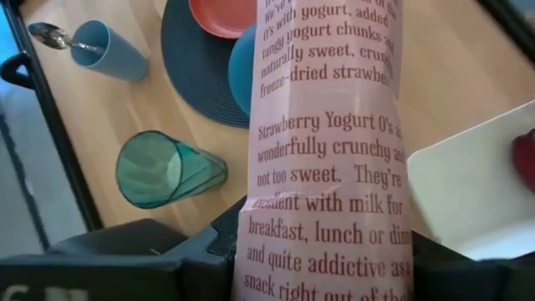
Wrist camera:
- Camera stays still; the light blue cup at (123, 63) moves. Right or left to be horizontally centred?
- Right
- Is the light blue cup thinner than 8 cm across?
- Yep
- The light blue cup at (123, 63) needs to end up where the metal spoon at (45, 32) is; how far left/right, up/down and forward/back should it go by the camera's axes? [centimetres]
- Left by 8.3 cm, up by 2.8 cm, back by 5.6 cm
